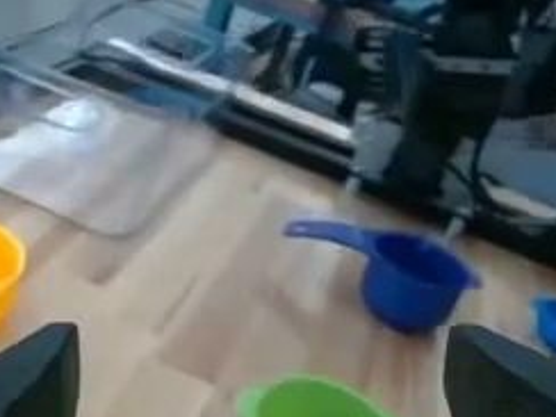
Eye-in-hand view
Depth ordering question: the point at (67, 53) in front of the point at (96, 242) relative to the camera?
Nope.

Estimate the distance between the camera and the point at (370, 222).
About 0.699m.

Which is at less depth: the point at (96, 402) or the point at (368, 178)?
The point at (96, 402).

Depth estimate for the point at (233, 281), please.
About 0.527m.

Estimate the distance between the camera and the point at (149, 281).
About 0.490m.

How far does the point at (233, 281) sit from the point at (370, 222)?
About 0.212m.

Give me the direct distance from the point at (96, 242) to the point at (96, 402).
About 0.157m.

